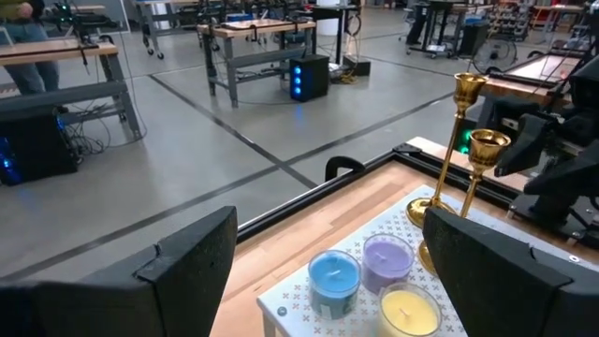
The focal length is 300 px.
- How far are the pincers' tips from the candle stick holder @ (471, 82)?
Options: 53.7 centimetres | 176.4 centimetres | 29.6 centimetres | 97.3 centimetres
- 29.6 centimetres
- How far are the pincers' tips from the purple candle jar @ (387, 258)?
Options: 22.5 centimetres | 10.3 centimetres | 49.2 centimetres | 107.6 centimetres
- 22.5 centimetres
- How far are the pincers' tips from the yellow candle jar @ (408, 310)?
Options: 19.6 centimetres | 35.2 centimetres | 63.2 centimetres
- 19.6 centimetres
- How far are the pincers' tips from the blue candle @ (333, 268)?
Options: 37.4 centimetres | 20.7 centimetres | 11.4 centimetres | 67.9 centimetres
- 20.7 centimetres
